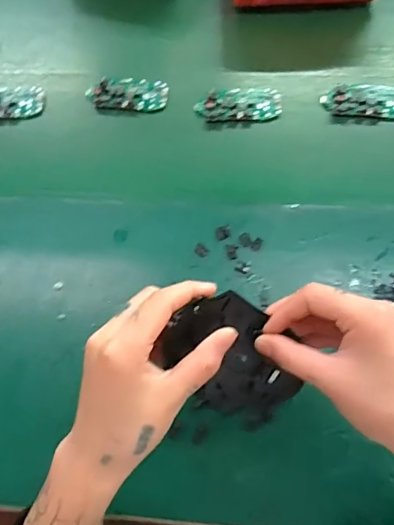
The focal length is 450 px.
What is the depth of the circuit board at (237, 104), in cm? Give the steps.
Endpoints: (194, 106), (281, 106)
Real span ≈ 10.4 cm
Span in pixels = 281 - 194 = 87 px
Depth = focal length × real span / span in pixels = 450 × 10.4 / 87 = 53.8 cm
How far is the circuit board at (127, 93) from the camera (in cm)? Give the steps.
Endpoints: (86, 92), (168, 98)
Real span ≈ 10.1 cm
Span in pixels = √((168 - 86)² + (98 - 92)²) = 82 px
Depth = focal length × real span / span in pixels = 450 × 10.1 / 82 = 55.4 cm
